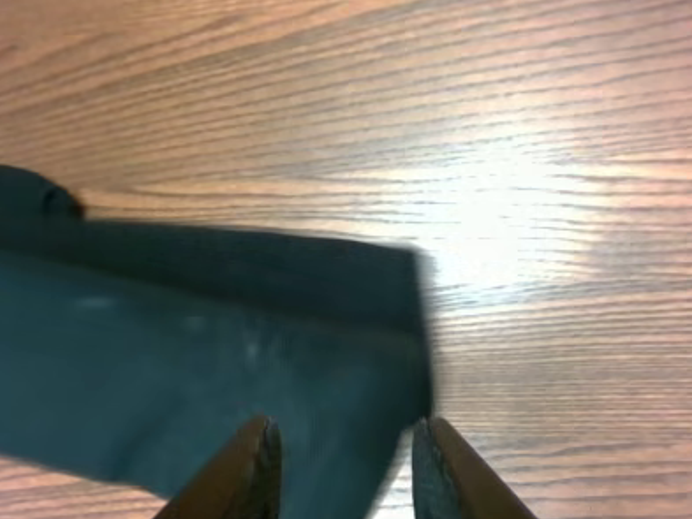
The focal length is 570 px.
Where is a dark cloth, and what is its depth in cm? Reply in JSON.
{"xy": [18, 329], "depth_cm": 38.0}
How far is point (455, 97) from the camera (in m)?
0.362
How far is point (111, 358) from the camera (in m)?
0.371
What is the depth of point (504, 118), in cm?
35.4
